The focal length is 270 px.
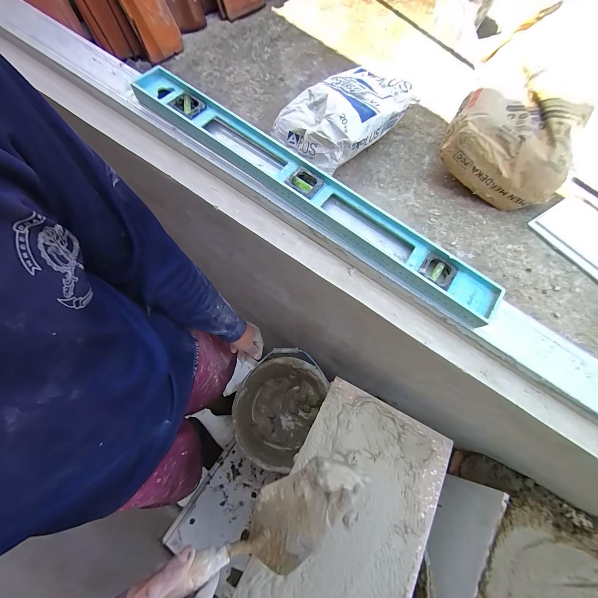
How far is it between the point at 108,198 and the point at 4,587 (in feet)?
2.282

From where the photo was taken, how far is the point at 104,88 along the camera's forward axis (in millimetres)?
438

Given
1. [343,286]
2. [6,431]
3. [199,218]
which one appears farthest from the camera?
[199,218]

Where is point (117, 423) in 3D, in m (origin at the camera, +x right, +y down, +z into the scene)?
(-0.191, 0.131, 0.282)

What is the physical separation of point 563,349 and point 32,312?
55.8cm

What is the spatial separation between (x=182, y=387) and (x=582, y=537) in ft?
2.430

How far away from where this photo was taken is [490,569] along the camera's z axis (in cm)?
42.6

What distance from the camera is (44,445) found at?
203 millimetres

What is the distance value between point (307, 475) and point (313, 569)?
205 mm

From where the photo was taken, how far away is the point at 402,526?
0.453 metres

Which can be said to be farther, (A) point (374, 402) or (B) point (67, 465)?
(A) point (374, 402)

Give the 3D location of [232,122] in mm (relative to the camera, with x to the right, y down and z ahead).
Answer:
(-102, -270, 411)

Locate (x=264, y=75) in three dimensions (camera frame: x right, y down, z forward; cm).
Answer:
(-14.0, -91.5, 110.0)

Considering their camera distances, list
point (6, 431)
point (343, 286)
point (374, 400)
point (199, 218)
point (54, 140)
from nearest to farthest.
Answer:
point (6, 431) → point (54, 140) → point (343, 286) → point (199, 218) → point (374, 400)

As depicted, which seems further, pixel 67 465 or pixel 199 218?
pixel 199 218

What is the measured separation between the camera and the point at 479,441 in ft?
1.812

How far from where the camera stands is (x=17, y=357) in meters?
0.177

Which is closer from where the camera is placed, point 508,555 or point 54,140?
point 54,140

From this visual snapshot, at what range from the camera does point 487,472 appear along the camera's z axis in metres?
0.592

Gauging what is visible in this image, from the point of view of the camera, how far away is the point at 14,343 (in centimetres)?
17.4

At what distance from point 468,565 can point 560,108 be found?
3.442ft

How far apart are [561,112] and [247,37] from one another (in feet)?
4.437

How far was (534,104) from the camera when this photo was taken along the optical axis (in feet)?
2.299
